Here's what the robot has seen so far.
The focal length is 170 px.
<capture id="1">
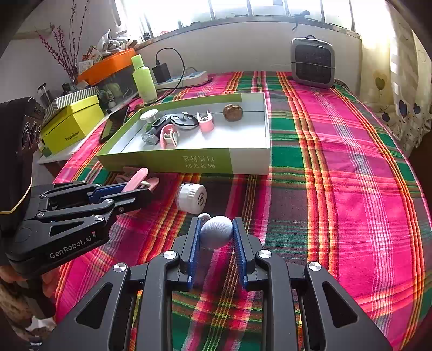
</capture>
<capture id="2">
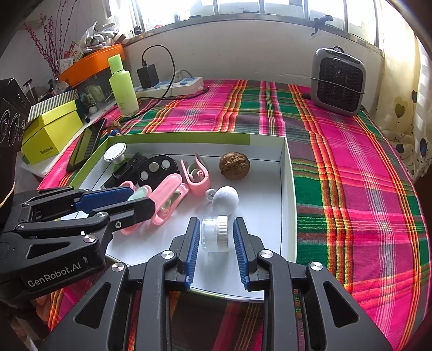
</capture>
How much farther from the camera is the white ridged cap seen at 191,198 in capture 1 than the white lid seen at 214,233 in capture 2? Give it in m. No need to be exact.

0.03

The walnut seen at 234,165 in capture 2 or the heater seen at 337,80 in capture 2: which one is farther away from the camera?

heater

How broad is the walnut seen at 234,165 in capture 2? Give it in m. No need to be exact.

0.03

